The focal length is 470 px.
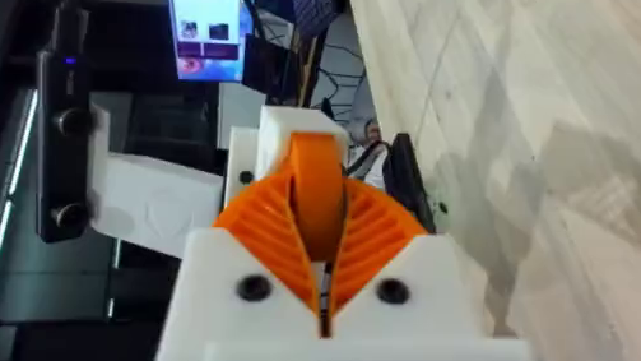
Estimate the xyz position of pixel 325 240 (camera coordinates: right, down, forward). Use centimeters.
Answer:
(0.2, 2.3, 17.7)

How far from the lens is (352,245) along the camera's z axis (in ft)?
0.533

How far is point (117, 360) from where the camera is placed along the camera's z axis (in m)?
1.693

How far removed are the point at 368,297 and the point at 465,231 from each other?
26.7 cm

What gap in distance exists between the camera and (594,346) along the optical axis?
0.823 ft

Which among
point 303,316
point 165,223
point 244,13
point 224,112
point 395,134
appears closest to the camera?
point 303,316

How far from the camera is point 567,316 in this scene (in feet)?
0.885

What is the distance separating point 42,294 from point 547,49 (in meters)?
3.835

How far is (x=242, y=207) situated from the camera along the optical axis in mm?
169

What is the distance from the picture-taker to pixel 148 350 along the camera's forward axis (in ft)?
5.733

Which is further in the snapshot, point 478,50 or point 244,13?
point 244,13

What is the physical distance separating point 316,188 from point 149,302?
13.160ft

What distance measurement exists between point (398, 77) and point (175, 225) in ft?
1.117

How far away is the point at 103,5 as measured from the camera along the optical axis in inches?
146.10

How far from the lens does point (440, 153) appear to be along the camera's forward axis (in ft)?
1.405

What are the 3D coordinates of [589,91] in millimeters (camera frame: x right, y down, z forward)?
(146, -48, 252)

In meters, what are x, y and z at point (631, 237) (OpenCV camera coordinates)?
(0.150, 0.028, 0.228)

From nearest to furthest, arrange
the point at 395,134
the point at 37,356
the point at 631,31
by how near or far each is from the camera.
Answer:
the point at 631,31, the point at 395,134, the point at 37,356

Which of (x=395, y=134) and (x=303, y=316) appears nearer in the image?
(x=303, y=316)

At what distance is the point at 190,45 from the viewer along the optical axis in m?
2.350

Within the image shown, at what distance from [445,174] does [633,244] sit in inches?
7.80

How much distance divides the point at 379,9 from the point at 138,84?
3.695 m

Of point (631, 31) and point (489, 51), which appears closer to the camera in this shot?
point (631, 31)
